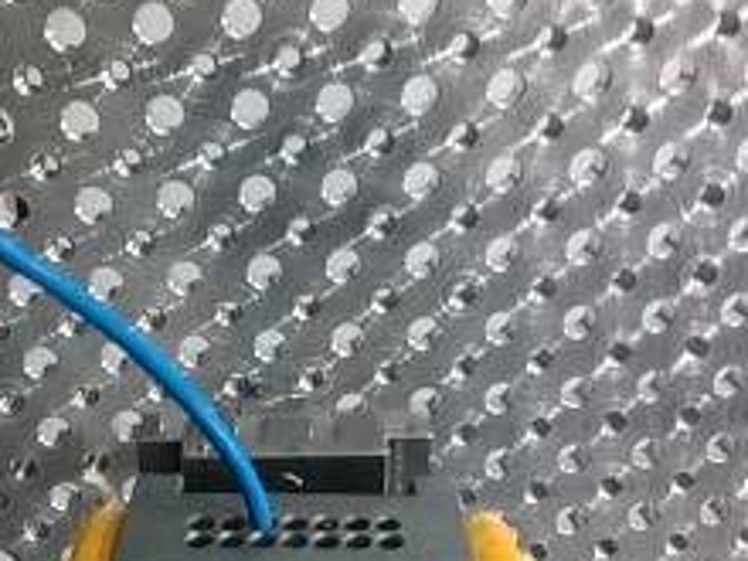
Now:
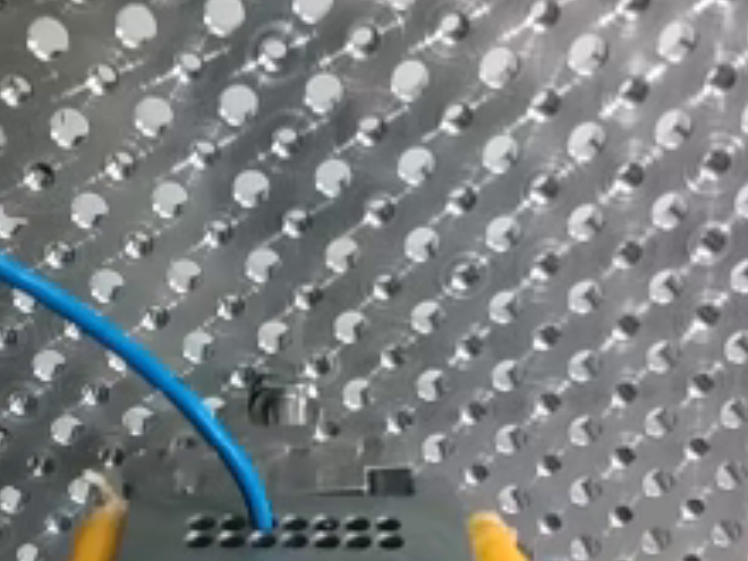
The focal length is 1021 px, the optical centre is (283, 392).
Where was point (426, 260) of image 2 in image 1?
[426, 276]
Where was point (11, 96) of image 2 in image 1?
[23, 86]
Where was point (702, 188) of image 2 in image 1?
[696, 220]
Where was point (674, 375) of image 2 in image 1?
[663, 406]
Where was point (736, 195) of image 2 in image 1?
[728, 229]
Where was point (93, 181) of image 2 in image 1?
[99, 176]
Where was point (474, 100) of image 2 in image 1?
[480, 119]
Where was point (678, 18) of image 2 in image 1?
[679, 52]
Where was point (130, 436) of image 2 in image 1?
[118, 442]
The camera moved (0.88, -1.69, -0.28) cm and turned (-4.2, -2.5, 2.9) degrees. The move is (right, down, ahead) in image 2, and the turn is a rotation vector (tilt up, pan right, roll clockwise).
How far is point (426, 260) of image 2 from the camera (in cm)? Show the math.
In image 1: (426, 276)
Lens distortion: small
Without the rotation = (426, 276) rotated by (4.2, 2.5, -2.9) degrees = (466, 190)
Parallax in y = 190 - 260 = -70 px
Pixels from centre = 190 - 392 = -202 px
Depth = (focal length * move down - pixels from centre * move ahead) / parallax = (1021 * (-1.69) - (-202) * (-0.28)) / (-70) = (-1725.49 - 56.56) / (-70) = -1782.05 / (-70) = 25.5 cm
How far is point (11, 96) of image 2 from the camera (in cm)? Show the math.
In image 1: (23, 86)
Lens distortion: small
Without the rotation = (23, 86) rotated by (4.2, 2.5, -2.9) degrees = (47, 19)
Parallax in y = 19 - 96 = -77 px
Pixels from centre = 19 - 392 = -373 px
Depth = (focal length * move down - pixels from centre * move ahead) / parallax = (1021 * (-1.69) - (-373) * (-0.28)) / (-77) = (-1725.49 - 104.44) / (-77) = -1829.93 / (-77) = 23.8 cm
